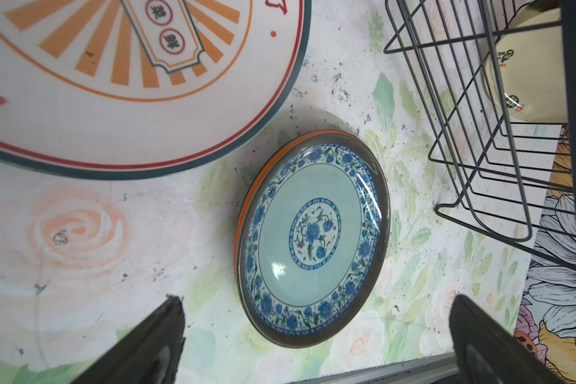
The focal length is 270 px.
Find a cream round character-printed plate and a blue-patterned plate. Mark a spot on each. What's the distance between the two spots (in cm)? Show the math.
Cream round character-printed plate: pixel (126, 40), depth ~ 12.3 cm
Blue-patterned plate: pixel (313, 222), depth ~ 21.7 cm
Difference across the image ~ 12.8 cm
Depth difference = 21.7 - 12.3 = 9.4 cm
Total distance = sqrt(difference across the image**2 + depth difference**2) = sqrt(12.8**2 + 9.4**2) = 15.9 cm
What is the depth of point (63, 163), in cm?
10.5
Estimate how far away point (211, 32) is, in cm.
14.4
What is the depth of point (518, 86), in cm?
37.6
